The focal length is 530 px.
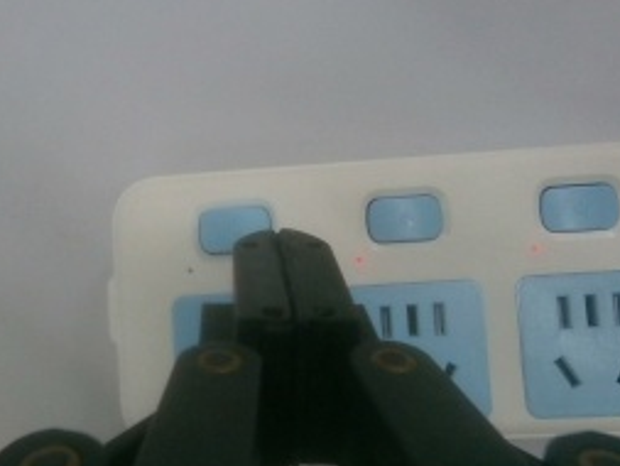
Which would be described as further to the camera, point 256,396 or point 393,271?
point 393,271

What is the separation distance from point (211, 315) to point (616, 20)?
0.521 ft

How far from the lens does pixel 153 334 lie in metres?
0.13

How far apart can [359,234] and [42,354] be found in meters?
0.10

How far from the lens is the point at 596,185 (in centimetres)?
14.1

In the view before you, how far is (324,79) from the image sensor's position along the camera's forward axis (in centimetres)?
16.9

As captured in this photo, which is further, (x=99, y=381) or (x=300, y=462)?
(x=99, y=381)

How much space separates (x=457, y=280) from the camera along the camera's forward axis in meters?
0.14

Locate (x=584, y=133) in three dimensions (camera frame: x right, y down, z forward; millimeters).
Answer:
(81, -30, 174)

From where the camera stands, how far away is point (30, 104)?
162 millimetres

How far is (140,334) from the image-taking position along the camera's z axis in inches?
5.18

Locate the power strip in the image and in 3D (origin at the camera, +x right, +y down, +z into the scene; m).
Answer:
(447, 300), at (0.033, 0.017, 0.136)

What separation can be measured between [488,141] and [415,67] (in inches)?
1.25

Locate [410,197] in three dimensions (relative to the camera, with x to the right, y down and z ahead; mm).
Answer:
(24, -9, 138)

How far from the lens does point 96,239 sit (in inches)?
6.34

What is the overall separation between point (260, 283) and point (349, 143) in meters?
0.09

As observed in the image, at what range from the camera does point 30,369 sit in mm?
157

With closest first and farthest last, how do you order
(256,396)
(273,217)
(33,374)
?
(256,396)
(273,217)
(33,374)
